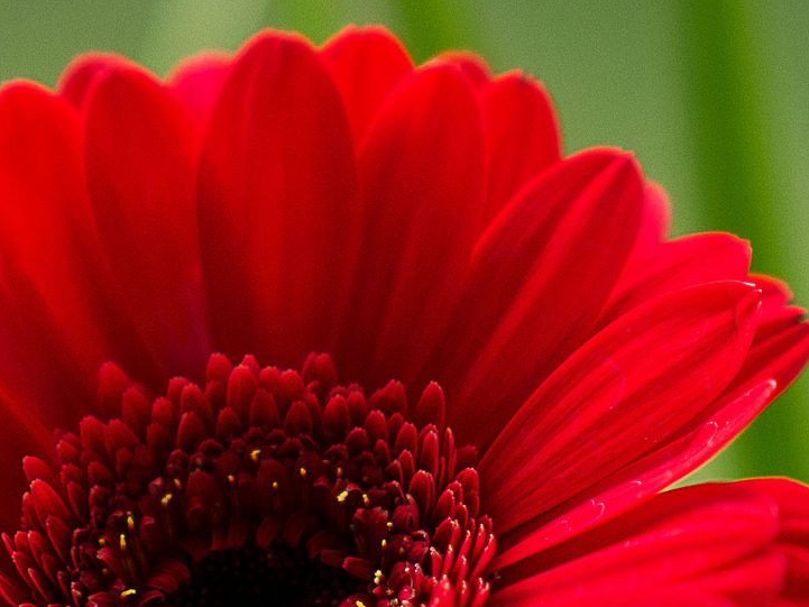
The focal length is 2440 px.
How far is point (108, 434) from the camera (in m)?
0.186
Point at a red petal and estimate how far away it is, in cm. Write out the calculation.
Pixel: (276, 204)
Edge pixels: (272, 362), (281, 34)
Size in the image = sqrt((281 - 272)^2 + (362 - 34)^2) = 328 px
Real size: about 2.4 cm
Distance from the camera = focal length * real size / size in the image = 2440 * 2.4 / 328 = 17.9 cm
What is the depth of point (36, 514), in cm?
18.1
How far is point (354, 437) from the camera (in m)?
0.187
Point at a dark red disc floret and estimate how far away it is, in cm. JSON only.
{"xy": [244, 563], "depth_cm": 19.7}
